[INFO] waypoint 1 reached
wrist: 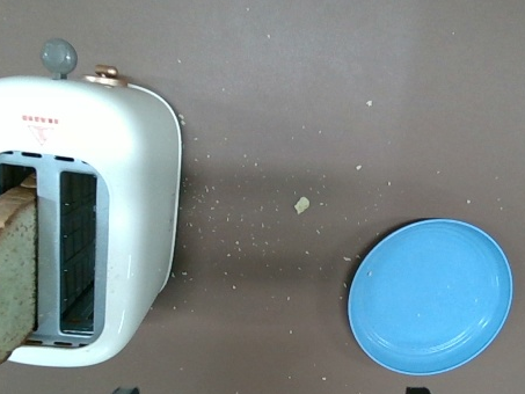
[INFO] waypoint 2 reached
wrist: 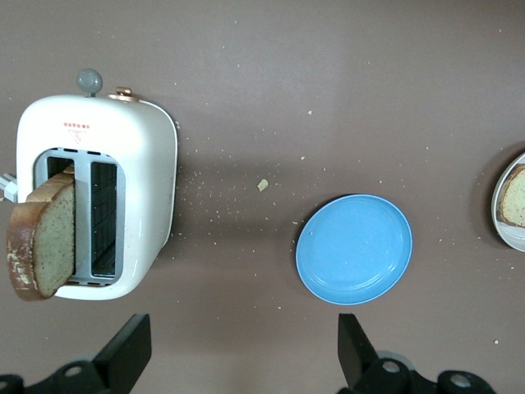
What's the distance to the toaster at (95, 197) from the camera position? 34.2 cm
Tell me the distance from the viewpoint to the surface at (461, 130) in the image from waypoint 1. 48.5 cm
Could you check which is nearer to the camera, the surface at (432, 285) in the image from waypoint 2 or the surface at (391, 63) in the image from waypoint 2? the surface at (391, 63) in the image from waypoint 2
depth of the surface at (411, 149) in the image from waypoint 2 51.1 cm
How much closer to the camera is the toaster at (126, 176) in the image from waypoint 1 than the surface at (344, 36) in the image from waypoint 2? 12.6 cm
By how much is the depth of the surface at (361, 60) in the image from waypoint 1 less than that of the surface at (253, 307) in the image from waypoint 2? 8.8 cm
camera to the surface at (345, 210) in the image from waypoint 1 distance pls 50.2 cm
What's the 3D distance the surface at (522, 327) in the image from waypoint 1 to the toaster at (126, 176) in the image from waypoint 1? 50.5 cm
